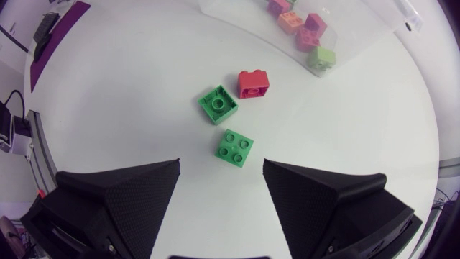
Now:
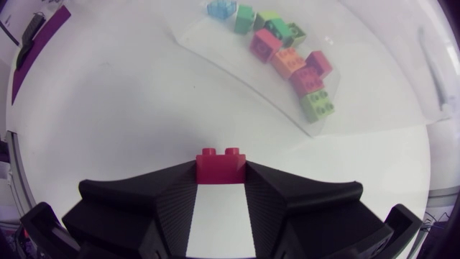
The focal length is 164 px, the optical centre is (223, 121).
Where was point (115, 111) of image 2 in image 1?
[154, 63]
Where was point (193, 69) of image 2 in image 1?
[218, 30]
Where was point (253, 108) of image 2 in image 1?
[268, 55]
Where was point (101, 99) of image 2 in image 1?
[139, 58]
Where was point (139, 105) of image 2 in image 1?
[175, 57]
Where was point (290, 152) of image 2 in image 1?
[301, 86]
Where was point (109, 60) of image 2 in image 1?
[143, 30]
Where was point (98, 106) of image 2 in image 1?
[136, 63]
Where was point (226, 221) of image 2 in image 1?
[255, 142]
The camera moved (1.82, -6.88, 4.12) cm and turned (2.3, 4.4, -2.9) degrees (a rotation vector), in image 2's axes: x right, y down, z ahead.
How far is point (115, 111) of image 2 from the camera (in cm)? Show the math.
In image 1: (154, 63)
Lens distortion: too large to triangulate
Depth: about 16.9 cm
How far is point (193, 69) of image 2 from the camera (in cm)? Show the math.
In image 1: (218, 30)
Lens distortion: too large to triangulate
Depth: about 19.0 cm
